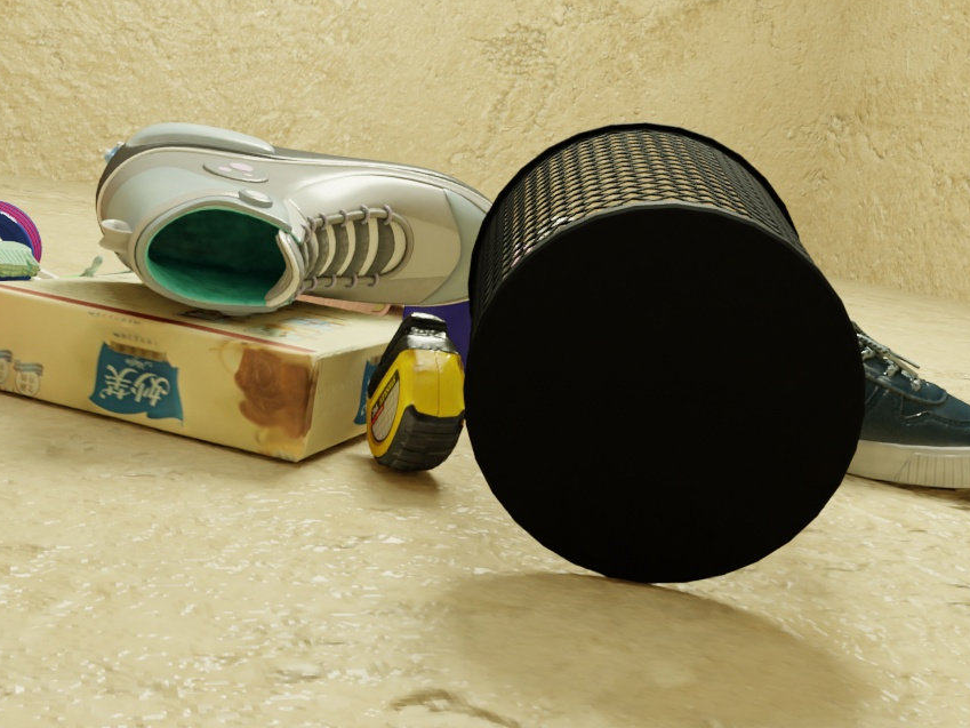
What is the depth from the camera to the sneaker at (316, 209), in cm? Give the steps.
Edge pixels: (96, 196), (470, 270)
Physical size across the view ≈ 21.1 cm
Size in pixels = sqrt((470 - 96)^2 + (270 - 196)^2) = 381 px
Focal length ≈ 1050 px
Depth = focal length * physical size / size in pixels = 1050 * 21.1 / 381 = 58.1 cm
